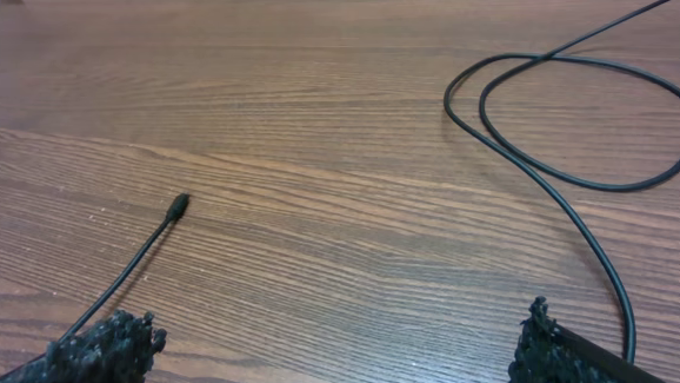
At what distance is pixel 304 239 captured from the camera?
0.281 metres

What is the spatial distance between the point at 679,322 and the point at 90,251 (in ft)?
1.305

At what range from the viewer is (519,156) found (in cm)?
31.2

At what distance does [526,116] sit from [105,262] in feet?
1.229

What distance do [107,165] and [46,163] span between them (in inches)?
3.05

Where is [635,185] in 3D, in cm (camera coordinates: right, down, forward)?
(21.4, -0.4, 27.5)

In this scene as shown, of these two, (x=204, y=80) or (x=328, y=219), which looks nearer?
(x=328, y=219)

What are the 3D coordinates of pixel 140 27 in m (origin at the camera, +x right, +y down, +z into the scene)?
(-0.329, -0.270, 0.624)

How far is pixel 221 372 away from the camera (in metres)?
0.222

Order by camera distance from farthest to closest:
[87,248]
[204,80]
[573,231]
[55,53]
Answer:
[55,53] > [204,80] > [87,248] > [573,231]

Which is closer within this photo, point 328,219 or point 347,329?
point 347,329

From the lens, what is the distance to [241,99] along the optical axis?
1.403ft

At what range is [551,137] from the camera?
32.2 cm

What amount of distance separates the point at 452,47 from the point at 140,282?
0.400 m

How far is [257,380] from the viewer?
0.217m

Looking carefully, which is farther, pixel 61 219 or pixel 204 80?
pixel 204 80

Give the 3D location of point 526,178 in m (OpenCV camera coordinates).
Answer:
(0.144, -0.010, 0.296)

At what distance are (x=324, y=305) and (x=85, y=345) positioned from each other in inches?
7.16

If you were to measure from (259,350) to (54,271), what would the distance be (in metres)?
0.186

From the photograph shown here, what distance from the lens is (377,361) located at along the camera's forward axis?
216mm

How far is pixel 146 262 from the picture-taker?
0.285 m

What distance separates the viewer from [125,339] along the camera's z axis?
83 millimetres

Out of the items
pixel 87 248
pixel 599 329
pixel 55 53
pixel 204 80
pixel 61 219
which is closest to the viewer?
pixel 599 329
